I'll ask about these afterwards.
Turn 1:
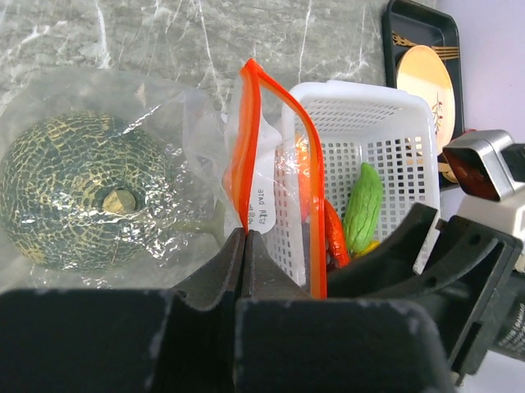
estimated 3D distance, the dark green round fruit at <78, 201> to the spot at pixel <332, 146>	33.4 centimetres.
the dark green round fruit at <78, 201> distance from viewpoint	27.9 centimetres.
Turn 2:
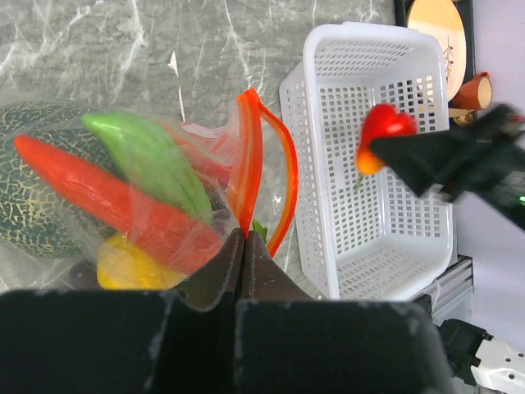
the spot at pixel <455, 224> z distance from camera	78.0 centimetres.
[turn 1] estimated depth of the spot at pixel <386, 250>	23.4 centimetres.
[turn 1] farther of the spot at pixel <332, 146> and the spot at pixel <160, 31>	The spot at pixel <332, 146>.
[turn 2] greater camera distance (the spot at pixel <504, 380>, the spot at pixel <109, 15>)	The spot at pixel <504, 380>.
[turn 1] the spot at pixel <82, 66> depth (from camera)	29.2 centimetres.
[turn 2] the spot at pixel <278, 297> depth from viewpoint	7.6 centimetres.
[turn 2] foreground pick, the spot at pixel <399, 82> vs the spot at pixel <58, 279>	The spot at pixel <58, 279>.
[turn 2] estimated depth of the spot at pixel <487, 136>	26.2 centimetres.
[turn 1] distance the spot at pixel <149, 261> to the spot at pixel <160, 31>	23.8 centimetres.
